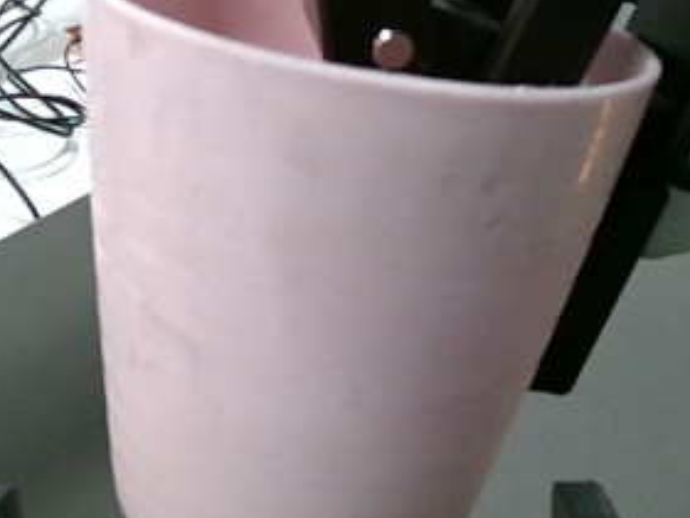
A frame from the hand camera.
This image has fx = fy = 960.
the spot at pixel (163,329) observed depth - 14.4 cm.
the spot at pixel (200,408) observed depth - 14.8 cm.
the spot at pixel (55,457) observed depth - 56.8 cm.
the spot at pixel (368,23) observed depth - 13.2 cm.
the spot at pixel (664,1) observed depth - 15.3 cm.
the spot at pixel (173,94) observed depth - 12.1 cm.
